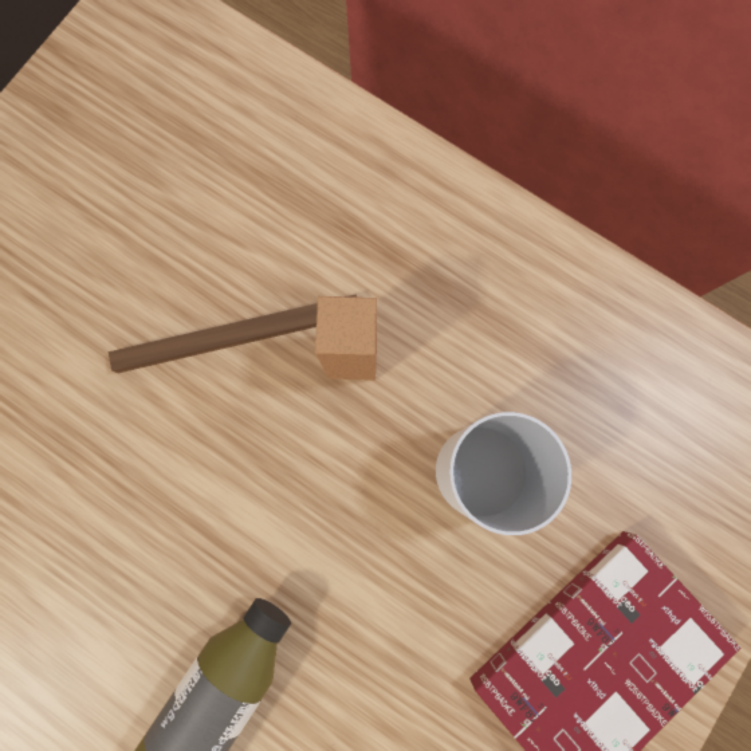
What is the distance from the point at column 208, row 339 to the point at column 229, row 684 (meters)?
about 0.235 m
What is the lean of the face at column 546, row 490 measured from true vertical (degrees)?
about 1 deg
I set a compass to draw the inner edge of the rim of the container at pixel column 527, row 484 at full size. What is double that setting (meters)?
about 0.067 m
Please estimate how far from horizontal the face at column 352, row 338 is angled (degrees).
about 0 deg
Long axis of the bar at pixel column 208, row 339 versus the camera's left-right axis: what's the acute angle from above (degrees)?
about 13 deg
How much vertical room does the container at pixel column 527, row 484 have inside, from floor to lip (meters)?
about 0.093 m
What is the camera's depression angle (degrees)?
about 81 deg
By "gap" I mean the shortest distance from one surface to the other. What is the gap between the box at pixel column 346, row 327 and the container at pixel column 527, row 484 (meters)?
about 0.070 m
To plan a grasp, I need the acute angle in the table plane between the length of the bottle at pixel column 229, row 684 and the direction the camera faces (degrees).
about 35 deg
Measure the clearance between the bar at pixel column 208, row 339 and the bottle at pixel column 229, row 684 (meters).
about 0.183 m
